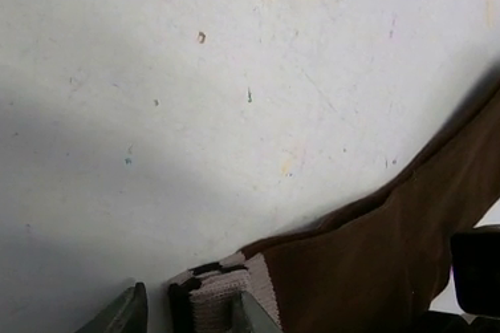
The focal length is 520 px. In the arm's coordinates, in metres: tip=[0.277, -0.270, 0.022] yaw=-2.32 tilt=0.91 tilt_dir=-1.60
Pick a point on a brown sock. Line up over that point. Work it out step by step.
Brown sock: at (346, 284)
Going straight down, the gripper lands at: (162, 287)
Gap right in the image: about 0.091 m
Gap up in the image: about -0.025 m
Image right, in the arm's axes = (cos(yaw), sin(yaw)) = (cos(-2.32), sin(-2.32)) = (-0.681, -0.732)
Image up, in the arm's axes = (-sin(yaw), cos(yaw)) = (0.732, -0.681)
Move = gap right * image right + gap up * image up = 0.091 * (-0.681, -0.732) + (-0.025) * (0.732, -0.681) = (-0.080, -0.050) m
Goal = tip + move = (0.277, -0.270) + (-0.080, -0.050) = (0.197, -0.320) m
Distance to move = sqrt((-0.080)^2 + (-0.050)^2) = 0.094 m
Lined up already (within 0.02 m)? 0.094 >= 0.02, so no
